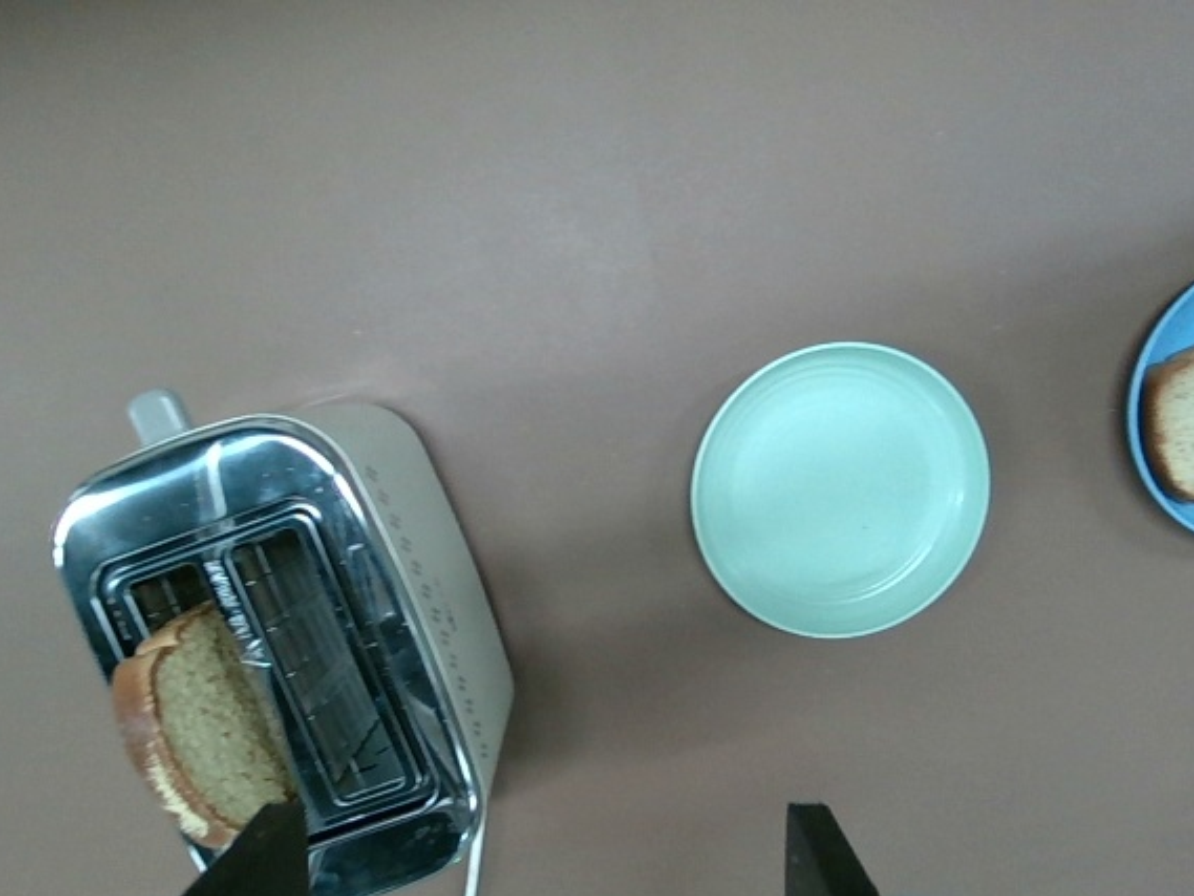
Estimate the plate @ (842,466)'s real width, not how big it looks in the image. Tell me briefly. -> The plate @ (842,466): about 19.9 cm.
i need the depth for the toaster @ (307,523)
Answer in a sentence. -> I'd estimate 37.4 cm.
